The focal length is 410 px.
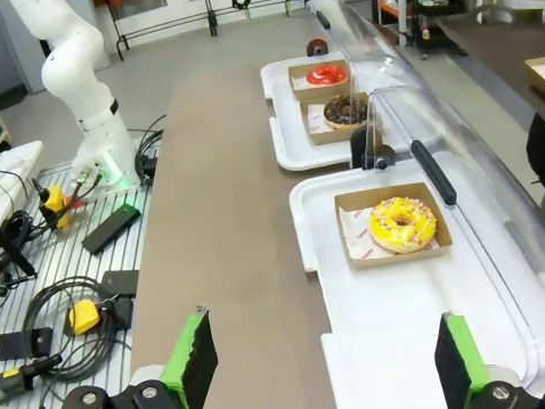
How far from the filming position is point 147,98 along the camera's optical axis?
310.3cm

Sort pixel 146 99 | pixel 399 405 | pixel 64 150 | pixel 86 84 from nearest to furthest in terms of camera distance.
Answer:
1. pixel 399 405
2. pixel 86 84
3. pixel 64 150
4. pixel 146 99

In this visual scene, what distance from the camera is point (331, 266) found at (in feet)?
1.82

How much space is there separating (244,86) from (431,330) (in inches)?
30.27

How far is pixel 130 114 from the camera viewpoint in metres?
2.94

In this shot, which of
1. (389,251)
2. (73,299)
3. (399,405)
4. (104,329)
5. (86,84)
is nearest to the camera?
(399,405)

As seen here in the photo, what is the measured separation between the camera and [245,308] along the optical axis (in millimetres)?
541

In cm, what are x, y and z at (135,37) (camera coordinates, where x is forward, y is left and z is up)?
(409.2, 152.0, 181.3)

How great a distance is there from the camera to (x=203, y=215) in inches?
27.10

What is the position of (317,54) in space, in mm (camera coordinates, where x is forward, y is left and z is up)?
(1004, -111, 385)

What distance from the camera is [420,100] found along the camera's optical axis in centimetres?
51.2

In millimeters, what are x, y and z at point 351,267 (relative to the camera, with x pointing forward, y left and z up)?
(547, -106, -85)

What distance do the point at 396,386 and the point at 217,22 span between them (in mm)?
4306

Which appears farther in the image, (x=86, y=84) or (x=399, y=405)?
(x=86, y=84)

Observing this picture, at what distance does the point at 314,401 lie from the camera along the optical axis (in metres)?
0.43

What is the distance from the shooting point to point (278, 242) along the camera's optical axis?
0.62m

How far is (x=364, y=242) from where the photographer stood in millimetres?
569

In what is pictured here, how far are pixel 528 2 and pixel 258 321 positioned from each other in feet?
10.69

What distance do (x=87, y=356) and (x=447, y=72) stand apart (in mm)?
2817

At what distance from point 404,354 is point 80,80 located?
84.5 centimetres

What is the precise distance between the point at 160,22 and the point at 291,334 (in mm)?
4306

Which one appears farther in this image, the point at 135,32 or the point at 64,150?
the point at 135,32

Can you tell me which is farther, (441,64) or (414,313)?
(441,64)
